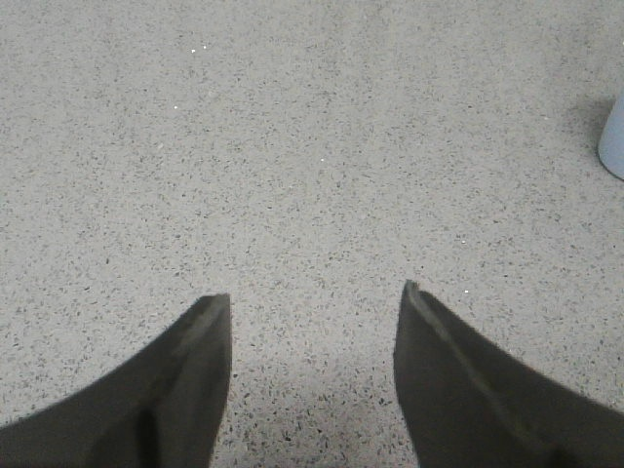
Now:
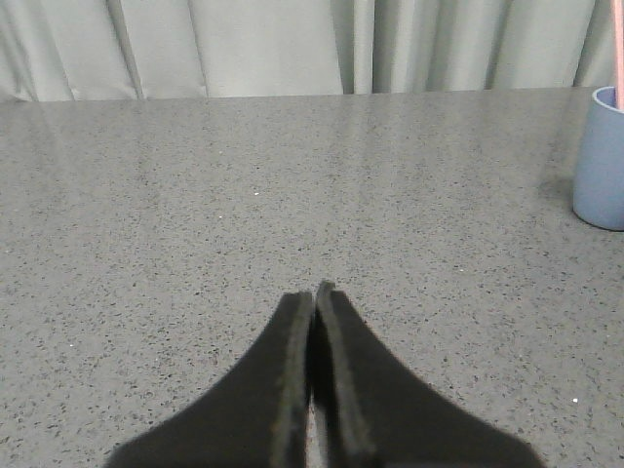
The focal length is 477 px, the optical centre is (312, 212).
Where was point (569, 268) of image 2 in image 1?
[580, 240]
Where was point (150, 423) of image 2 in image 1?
hidden
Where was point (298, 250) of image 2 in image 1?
[287, 211]
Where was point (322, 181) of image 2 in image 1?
[314, 103]
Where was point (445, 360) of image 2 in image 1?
hidden
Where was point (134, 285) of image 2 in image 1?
[106, 261]
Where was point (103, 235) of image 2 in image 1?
[65, 186]
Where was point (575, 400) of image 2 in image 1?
hidden
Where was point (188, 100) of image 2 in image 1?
out of view
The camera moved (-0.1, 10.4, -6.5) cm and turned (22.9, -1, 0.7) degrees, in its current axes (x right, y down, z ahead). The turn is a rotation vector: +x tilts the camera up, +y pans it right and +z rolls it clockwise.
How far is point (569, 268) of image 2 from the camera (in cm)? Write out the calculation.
In image 1: (580, 240)
Lens distortion: small
With the camera's turn undone = (580, 240) rotated by (-22.9, 1, -0.7) degrees = (624, 445)
Parallax in y = 445 − 268 = 177 px
Pixels from centre = 445 − 212 = 233 px
Depth = (focal length × move down − pixels from centre × move ahead) / parallax = (477 × 10.4 − 233 × (-6.5)) / 177 = (4960.8 − (-1514.5)) / 177 = 6475.3 / 177 = 36.6 cm
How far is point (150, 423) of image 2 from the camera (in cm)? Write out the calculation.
In image 1: hidden, so can't triangulate
Estimated depth ≈ 25.7 cm
